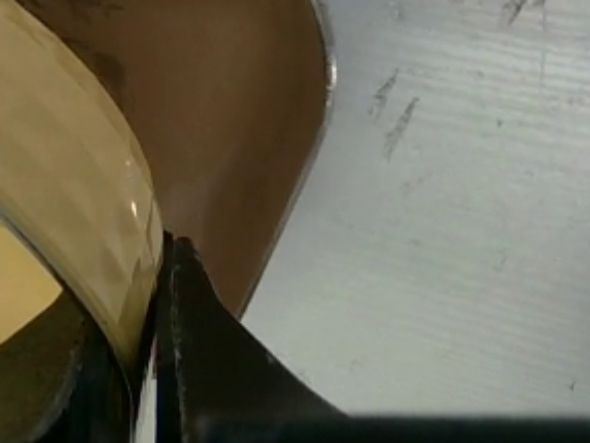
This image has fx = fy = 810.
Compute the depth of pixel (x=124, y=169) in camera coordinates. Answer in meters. 0.110
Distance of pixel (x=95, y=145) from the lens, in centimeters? 10.4
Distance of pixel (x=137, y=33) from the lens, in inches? 7.7
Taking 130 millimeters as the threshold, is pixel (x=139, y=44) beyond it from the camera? Yes
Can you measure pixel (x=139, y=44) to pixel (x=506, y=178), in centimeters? 9.9
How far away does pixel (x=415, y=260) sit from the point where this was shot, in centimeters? 23.0
